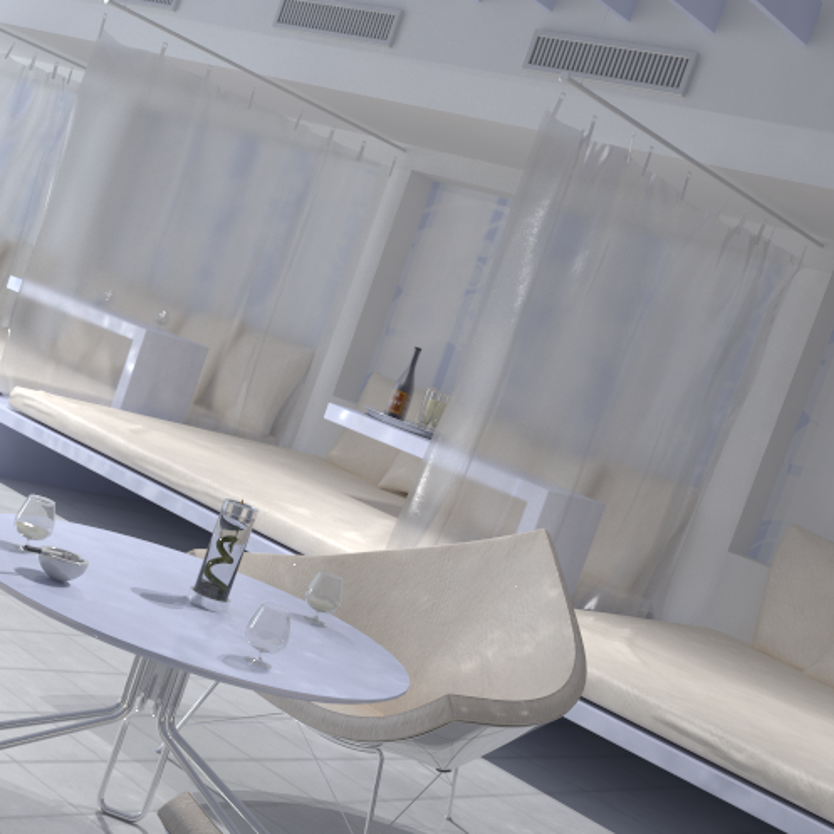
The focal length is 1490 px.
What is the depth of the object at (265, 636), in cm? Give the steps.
Edge pixels: (261, 604), (261, 662)
Physical size: about 8.9 cm
Apparent size = 662 - 604 = 58 px
Distance = focal length * physical size / apparent size = 1490 * 8.9 / 58 = 228.6 cm
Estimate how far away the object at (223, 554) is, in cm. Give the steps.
Edge pixels: (240, 500), (207, 608)
Physical size: about 19.6 cm
Apparent size = sqrt((240 - 207)^2 + (608 - 500)^2) = 113 px
Distance = focal length * physical size / apparent size = 1490 * 19.6 / 113 = 258.4 cm
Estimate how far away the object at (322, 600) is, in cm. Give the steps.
Edge pixels: (322, 570), (322, 624)
Physical size: about 9.9 cm
Apparent size = 624 - 570 = 54 px
Distance = focal length * physical size / apparent size = 1490 * 9.9 / 54 = 273.2 cm
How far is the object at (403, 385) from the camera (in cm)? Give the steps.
Edge pixels: (421, 349), (391, 417)
Physical size: about 29.7 cm
Apparent size = sqrt((421 - 391)^2 + (417 - 349)^2) = 74 px
Distance = focal length * physical size / apparent size = 1490 * 29.7 / 74 = 598.0 cm
